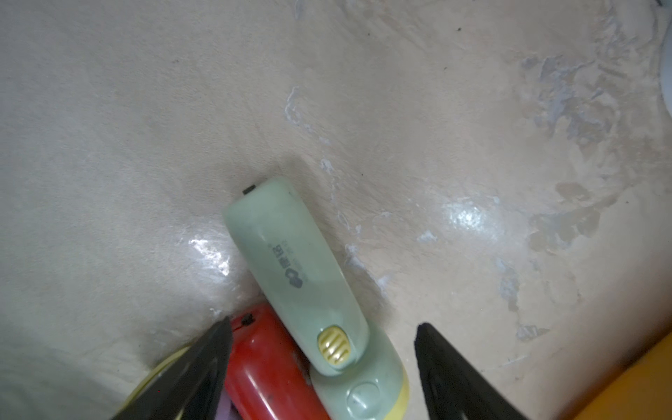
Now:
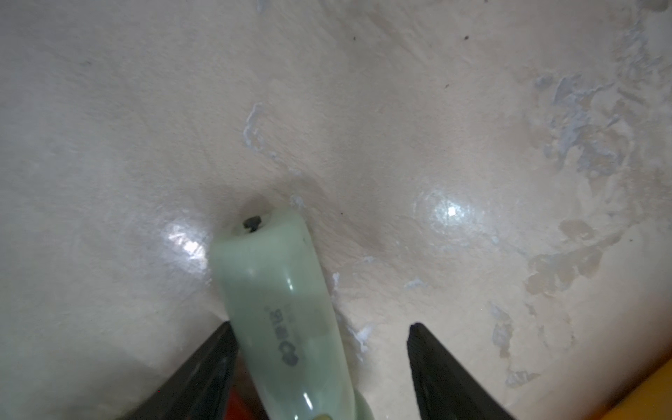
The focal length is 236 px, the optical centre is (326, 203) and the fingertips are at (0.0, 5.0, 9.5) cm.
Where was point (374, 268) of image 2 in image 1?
[390, 222]
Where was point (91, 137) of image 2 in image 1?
[175, 115]
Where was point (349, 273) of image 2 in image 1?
[370, 226]
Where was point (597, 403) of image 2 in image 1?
[610, 362]
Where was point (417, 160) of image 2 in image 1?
[423, 130]
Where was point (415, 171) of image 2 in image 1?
[422, 139]
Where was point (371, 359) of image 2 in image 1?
[390, 305]
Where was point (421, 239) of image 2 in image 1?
[429, 197]
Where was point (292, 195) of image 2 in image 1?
[322, 159]
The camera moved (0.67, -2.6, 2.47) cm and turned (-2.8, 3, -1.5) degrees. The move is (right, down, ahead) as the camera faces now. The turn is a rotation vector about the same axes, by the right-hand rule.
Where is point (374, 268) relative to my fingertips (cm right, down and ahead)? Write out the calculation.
Same point in image 1: (390, 222)
Lens distortion: small
With the camera's turn undone = (390, 222) rotated by (2.8, -3, 1.5) degrees = (376, 212)
Shift in y = 212 - 268 = -56 px
Pixels from centre = 212 - 203 = 9 px
Depth = (focal length * move down - pixels from centre * move ahead) / shift = (236 * (-2.6) - 9 * 2.47) / (-56) = (-613.6 - 22.23) / (-56) = -635.83 / (-56) = 11.4 cm
Right of the camera = (x - centre x) * depth / focal length = (374 - 326) * 11.4 / 236 = 2.3 cm
Down from the camera = (y - centre y) * depth / focal length = (268 - 203) * 11.4 / 236 = 3.1 cm
From the fingertips = (right, down, depth) - fingertips = (2.3, 3.1, 11.4) - (0.0, 5.0, 9.5) = (2.3, -1.9, 1.9) cm
Is that point where the fingertips would close? no
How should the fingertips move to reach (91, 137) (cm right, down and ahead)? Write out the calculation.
Same point in image 1: (175, 115)
Lens distortion: small
With the camera's turn undone = (175, 115) rotated by (2.8, -3, 1.5) degrees = (156, 94)
Shift in x = 156 - 91 = 65 px
Pixels from centre = 156 - 326 = -170 px
Depth = (focal length * move right - pixels from centre * move ahead) / shift = (236 * 0.67 - (-170) * 2.47) / 65 = (158.12 - (-419.9)) / 65 = 578.02 / 65 = 8.9 cm
Right of the camera ≈ -8.9 cm
Down from the camera ≈ -2.3 cm
From the fingertips = (right, down, depth) - fingertips = (-8.9, -2.3, 8.9) - (0.0, 5.0, 9.5) = (-8.9, -7.3, -0.6) cm
Is that point where the fingertips would close? no
